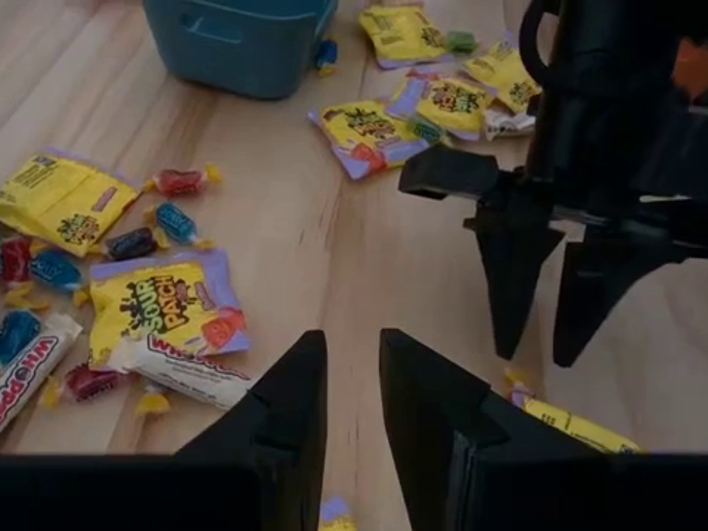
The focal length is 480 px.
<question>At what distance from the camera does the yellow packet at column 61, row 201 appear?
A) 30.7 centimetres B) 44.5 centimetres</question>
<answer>A) 30.7 centimetres</answer>
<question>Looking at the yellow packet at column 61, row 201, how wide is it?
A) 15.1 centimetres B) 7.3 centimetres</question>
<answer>B) 7.3 centimetres</answer>
